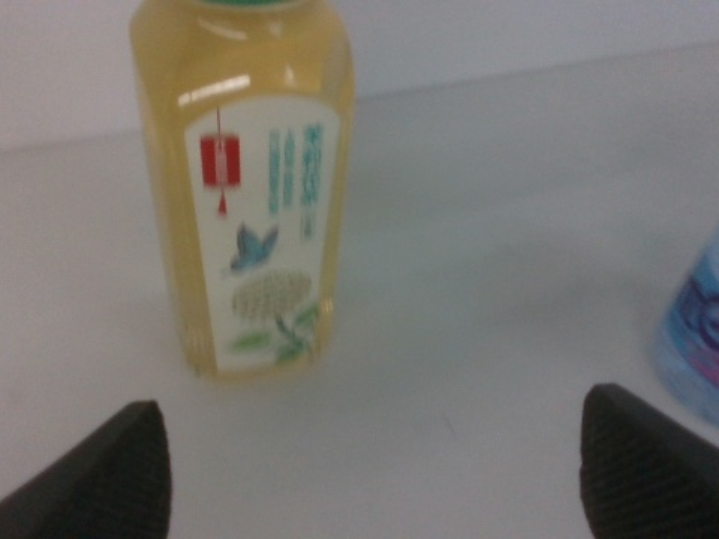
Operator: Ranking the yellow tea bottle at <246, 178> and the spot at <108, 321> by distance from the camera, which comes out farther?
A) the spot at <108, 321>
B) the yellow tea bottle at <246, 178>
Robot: A) the spot at <108, 321>
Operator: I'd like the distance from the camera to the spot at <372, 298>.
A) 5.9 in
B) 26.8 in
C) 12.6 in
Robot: C) 12.6 in
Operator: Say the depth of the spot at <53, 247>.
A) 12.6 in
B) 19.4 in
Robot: A) 12.6 in
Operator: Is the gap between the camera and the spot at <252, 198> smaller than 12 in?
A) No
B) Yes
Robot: B) Yes
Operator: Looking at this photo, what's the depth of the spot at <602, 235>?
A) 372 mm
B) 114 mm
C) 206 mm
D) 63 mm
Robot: A) 372 mm
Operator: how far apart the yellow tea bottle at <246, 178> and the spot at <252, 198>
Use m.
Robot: 0.008 m.
